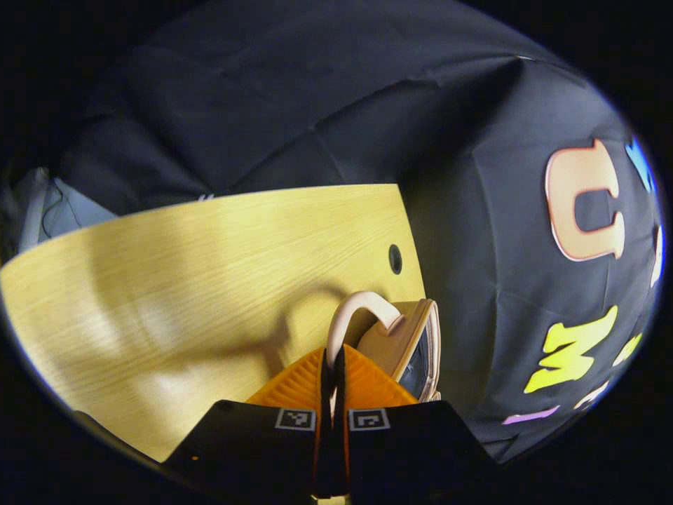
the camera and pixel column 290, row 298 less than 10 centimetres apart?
No.
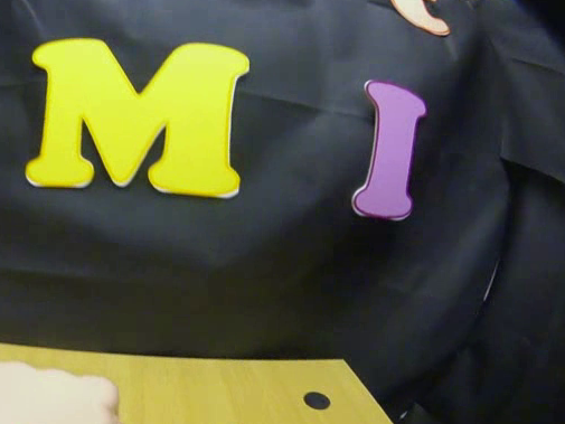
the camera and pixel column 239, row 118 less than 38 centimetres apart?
No.
